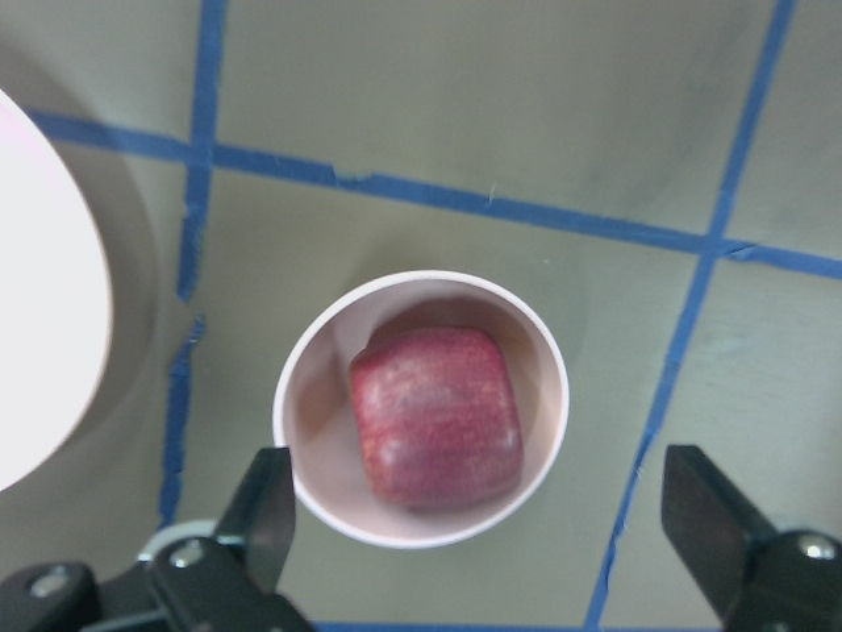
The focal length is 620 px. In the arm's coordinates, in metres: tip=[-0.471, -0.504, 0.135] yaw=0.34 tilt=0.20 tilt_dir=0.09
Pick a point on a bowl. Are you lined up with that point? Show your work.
Bowl: at (313, 421)
Going straight down, the gripper lands at: (426, 366)
Error right in the picture ≈ -0.044 m
Error up in the picture ≈ -0.032 m
Picture right, in the arm's axes = (cos(yaw), sin(yaw)) = (cos(0.34), sin(0.34)) = (0.943, 0.333)
Picture up, in the arm's axes = (-sin(yaw), cos(yaw)) = (-0.333, 0.943)
Move = error right × picture right + error up × picture up = -0.044 × (0.943, 0.333) + (-0.032) × (-0.333, 0.943) = (-0.031, -0.045) m
Goal = tip + move = (-0.471, -0.504) + (-0.031, -0.045) = (-0.502, -0.549) m
Distance to move = √((-0.031)² + (-0.045)²) = 0.055 m
Lined up (within 0.02 m)? 0.055 ≥ 0.02, so no
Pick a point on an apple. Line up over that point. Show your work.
Apple: at (430, 387)
Going straight down, the gripper lands at: (426, 366)
Error right in the picture ≈ 0.001 m
Error up in the picture ≈ -0.007 m
Picture right, in the arm's axes = (cos(yaw), sin(yaw)) = (cos(0.34), sin(0.34)) = (0.943, 0.333)
Picture up, in the arm's axes = (-sin(yaw), cos(yaw)) = (-0.333, 0.943)
Move = error right × picture right + error up × picture up = 0.001 × (0.943, 0.333) + (-0.007) × (-0.333, 0.943) = (0.003, -0.006) m
Goal = tip + move = (-0.471, -0.504) + (0.003, -0.006) = (-0.468, -0.510) m
Distance to move = √(0.003² + (-0.006)²) = 0.007 m
Lined up before moving (within 0.02 m)? 0.007 < 0.02, so yes
